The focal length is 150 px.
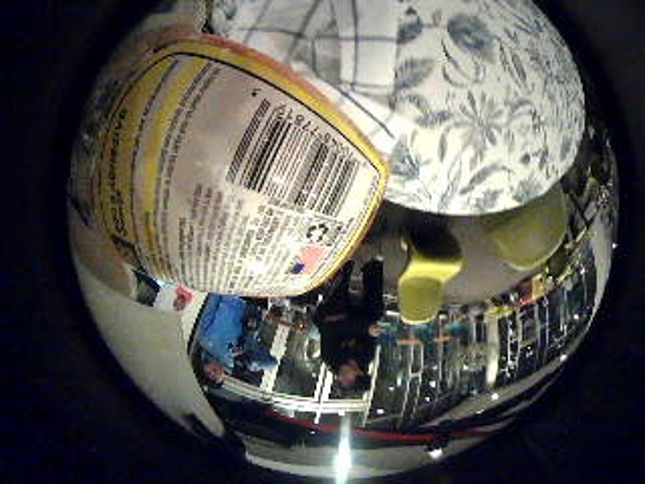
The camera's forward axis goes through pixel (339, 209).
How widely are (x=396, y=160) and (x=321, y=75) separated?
173 mm

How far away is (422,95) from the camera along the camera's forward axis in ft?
0.548

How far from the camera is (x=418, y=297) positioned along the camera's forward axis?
1.206 m

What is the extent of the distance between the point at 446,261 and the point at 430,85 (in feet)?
4.196

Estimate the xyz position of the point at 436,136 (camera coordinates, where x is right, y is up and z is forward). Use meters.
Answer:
(0.144, 0.101, 0.200)

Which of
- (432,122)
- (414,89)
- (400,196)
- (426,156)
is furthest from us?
(400,196)

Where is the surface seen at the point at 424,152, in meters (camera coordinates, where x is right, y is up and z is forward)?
(0.132, 0.080, 0.221)

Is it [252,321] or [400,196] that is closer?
[400,196]

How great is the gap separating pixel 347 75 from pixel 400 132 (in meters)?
0.095

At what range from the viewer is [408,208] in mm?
1305

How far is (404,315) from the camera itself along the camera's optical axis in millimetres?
1125

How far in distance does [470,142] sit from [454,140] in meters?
0.032

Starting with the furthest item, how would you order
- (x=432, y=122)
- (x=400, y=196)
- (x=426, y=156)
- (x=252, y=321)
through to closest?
1. (x=252, y=321)
2. (x=400, y=196)
3. (x=426, y=156)
4. (x=432, y=122)

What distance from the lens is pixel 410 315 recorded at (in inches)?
44.06

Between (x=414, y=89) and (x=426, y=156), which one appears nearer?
(x=414, y=89)

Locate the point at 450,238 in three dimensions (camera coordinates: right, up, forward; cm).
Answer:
(102.8, -35.6, 123.8)

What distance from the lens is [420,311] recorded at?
1129mm

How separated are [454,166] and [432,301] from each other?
154.9 centimetres

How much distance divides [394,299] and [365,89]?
3.147 m

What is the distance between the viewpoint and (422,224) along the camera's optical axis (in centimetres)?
138.2

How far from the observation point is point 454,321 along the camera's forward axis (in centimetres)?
229.6

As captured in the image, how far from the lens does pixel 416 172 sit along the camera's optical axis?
0.812ft

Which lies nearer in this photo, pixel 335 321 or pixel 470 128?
pixel 470 128
